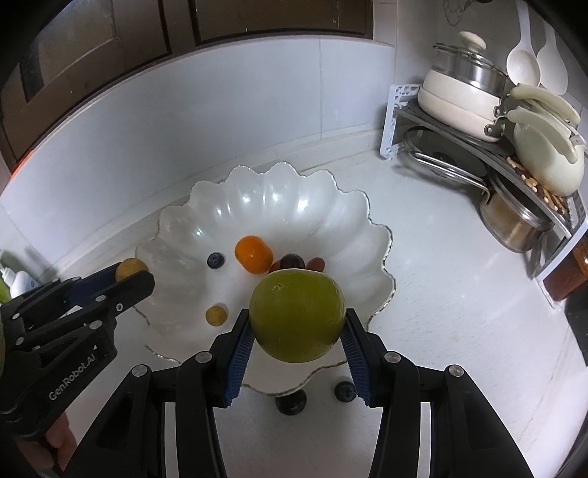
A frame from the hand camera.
Query: Which lies at the greater depth: the white shell-shaped bowl at 305,216 or the small yellow-brown round fruit at 129,266?
Result: the white shell-shaped bowl
Query: Which lies at the greater depth: the large green fruit at 297,307 or the small dark fruit at 290,261?
Result: the small dark fruit
Query: Can I get the width of the large green fruit at 297,307?
Result: about 4.3 cm
